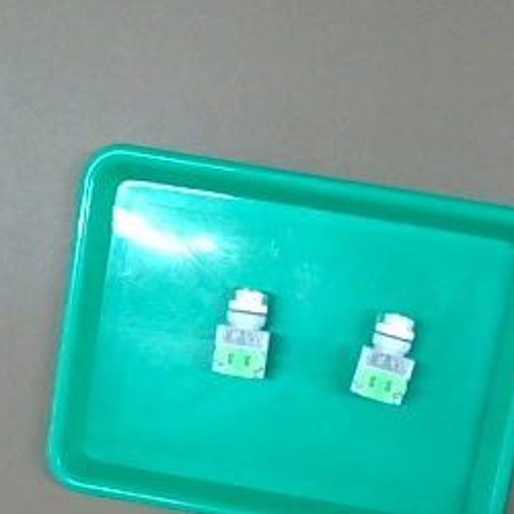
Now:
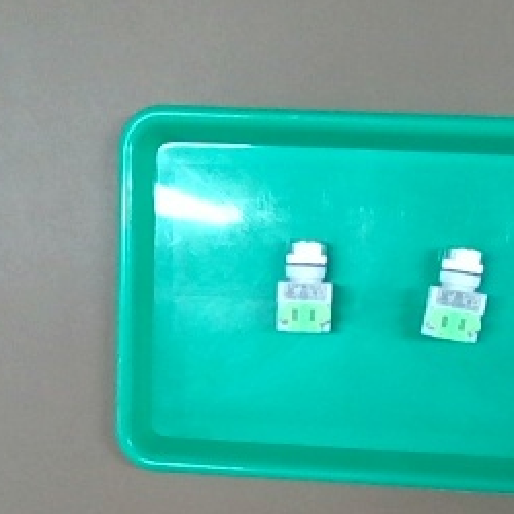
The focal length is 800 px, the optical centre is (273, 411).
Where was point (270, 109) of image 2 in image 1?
[229, 162]
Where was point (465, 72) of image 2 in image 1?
[417, 150]
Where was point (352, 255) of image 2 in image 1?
[293, 308]
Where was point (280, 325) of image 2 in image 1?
[216, 367]
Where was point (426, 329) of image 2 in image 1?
[355, 387]
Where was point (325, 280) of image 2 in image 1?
[264, 329]
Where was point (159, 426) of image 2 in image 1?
[90, 450]
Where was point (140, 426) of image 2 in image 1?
[72, 448]
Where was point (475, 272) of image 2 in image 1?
[406, 338]
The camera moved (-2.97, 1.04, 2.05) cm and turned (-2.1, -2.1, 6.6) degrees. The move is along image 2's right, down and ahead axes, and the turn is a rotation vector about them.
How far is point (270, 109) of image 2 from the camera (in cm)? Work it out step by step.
Same point in image 1: (229, 162)
Lens distortion: small
Corrected for the turn = (229, 162) rotated by (2.1, 2.1, -6.6) degrees = (228, 135)
Parallax in x = 228 - 270 = -42 px
Pixels from centre = 228 - 273 = -45 px
Depth = (focal length · move right - pixels from centre · move ahead) / parallax = (800 · (-2.97) - (-45) · 2.05) / (-42) = (-2376 - (-92.25)) / (-42) = -2283.75 / (-42) = 54.4 cm
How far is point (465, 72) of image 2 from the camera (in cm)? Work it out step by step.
Same point in image 1: (417, 150)
Lens distortion: small
Corrected for the turn = (417, 150) rotated by (2.1, 2.1, -6.6) degrees = (416, 98)
Parallax in x = 416 - 465 = -49 px
Pixels from centre = 416 - 273 = 143 px
Depth = (focal length · move right - pixels from centre · move ahead) / parallax = (800 · (-2.97) - 143 · 2.05) / (-49) = (-2376 - 293.15) / (-49) = -2669.15 / (-49) = 54.5 cm
